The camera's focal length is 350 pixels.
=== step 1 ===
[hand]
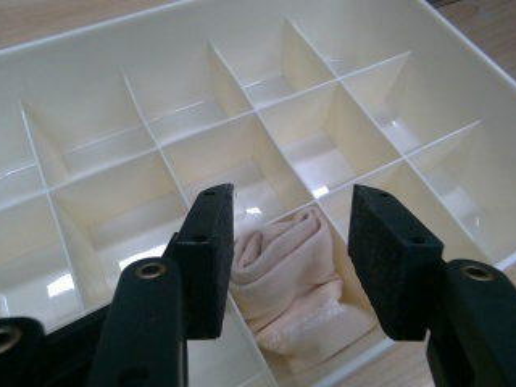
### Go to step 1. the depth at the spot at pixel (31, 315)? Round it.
around 19 centimetres

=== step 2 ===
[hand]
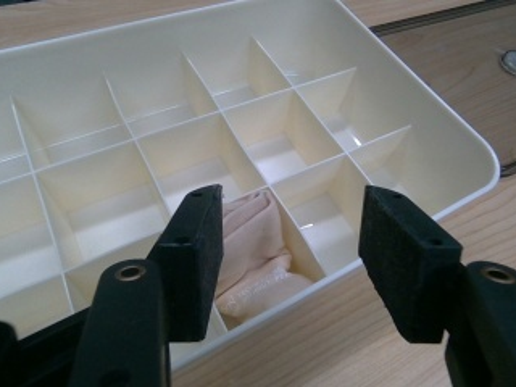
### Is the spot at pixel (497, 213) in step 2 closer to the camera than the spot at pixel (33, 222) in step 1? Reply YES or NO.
NO

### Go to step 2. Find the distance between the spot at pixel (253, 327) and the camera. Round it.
around 14 centimetres

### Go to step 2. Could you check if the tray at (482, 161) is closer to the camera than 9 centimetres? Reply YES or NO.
NO

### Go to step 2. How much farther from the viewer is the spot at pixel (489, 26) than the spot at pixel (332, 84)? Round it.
around 14 centimetres

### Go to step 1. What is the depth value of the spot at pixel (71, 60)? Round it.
around 19 centimetres

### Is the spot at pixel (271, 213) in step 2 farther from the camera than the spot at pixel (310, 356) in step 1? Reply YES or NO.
YES

